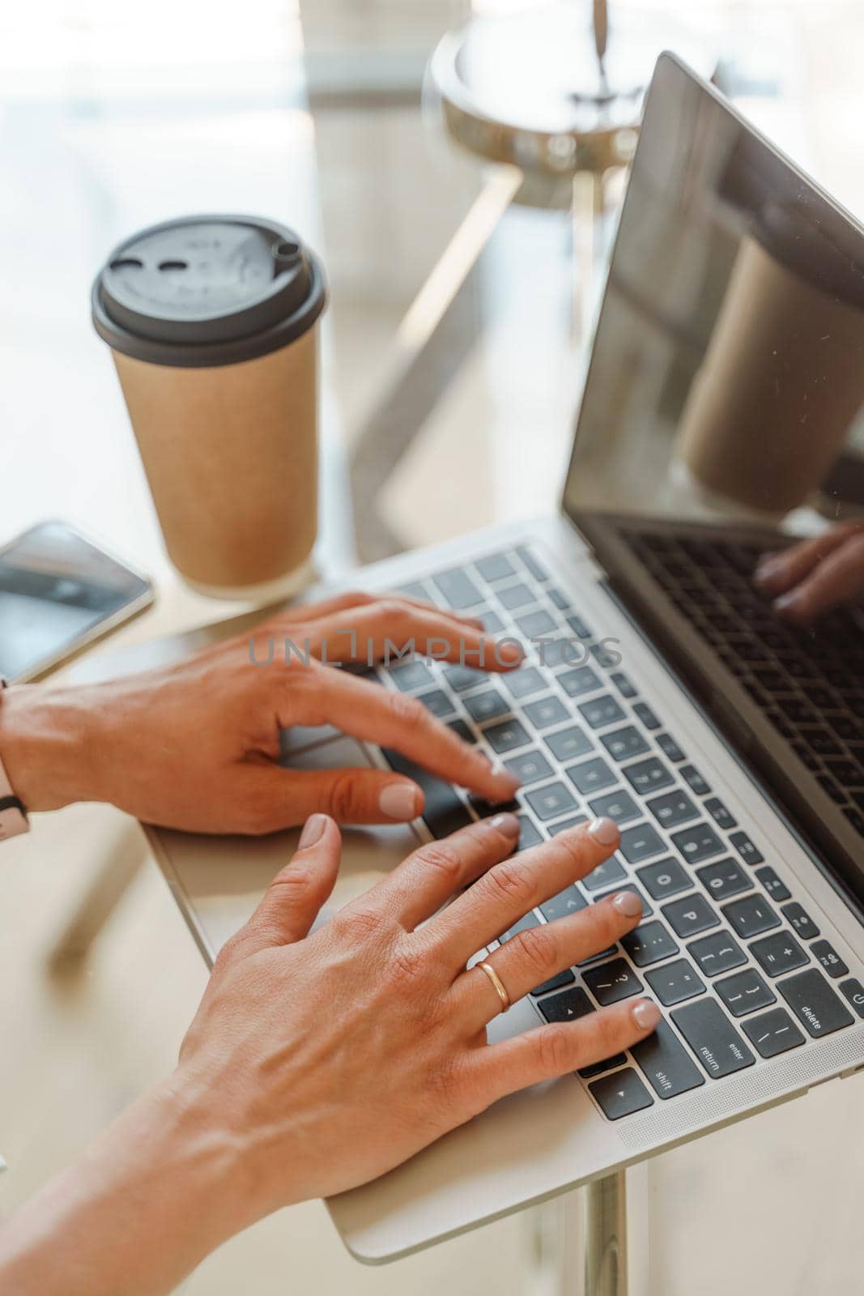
Which is bigger, the black plastic lid or the takeaway coffee cup? Reply in plain English. The takeaway coffee cup, at its longest.
